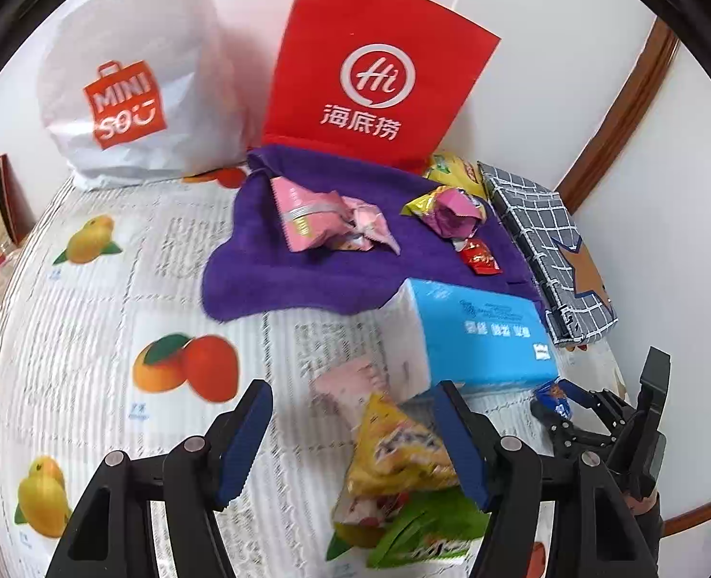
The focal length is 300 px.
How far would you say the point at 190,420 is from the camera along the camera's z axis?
0.527 feet

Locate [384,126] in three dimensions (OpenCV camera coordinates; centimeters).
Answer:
(3.7, -20.4, 32.9)

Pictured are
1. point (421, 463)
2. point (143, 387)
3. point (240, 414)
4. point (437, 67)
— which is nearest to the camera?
point (240, 414)

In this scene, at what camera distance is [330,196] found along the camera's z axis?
0.272 m

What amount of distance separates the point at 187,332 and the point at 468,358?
208 millimetres

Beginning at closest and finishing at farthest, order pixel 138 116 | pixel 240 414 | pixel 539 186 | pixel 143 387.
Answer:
pixel 240 414
pixel 143 387
pixel 138 116
pixel 539 186

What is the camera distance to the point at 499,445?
0.224 feet

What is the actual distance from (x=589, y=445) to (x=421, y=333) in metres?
0.208

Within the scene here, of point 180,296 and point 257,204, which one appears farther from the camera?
point 257,204

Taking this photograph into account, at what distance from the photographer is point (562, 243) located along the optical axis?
0.474m

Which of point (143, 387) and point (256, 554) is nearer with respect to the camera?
point (256, 554)

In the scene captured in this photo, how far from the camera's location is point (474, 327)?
0.210m

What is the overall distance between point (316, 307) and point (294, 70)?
0.259 meters

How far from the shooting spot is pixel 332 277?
227mm

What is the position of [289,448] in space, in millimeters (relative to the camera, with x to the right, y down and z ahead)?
(-44, 106, 173)

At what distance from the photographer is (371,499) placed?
15.7 cm

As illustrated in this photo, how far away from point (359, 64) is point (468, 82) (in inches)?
5.27

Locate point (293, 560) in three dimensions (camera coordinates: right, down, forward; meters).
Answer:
(-0.038, 0.168, 0.122)

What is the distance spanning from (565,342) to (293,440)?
13.95 inches

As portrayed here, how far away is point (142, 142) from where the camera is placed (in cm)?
22.4

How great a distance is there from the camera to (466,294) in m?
0.229

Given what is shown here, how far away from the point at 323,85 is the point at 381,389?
1.041ft

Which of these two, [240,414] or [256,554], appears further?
[256,554]
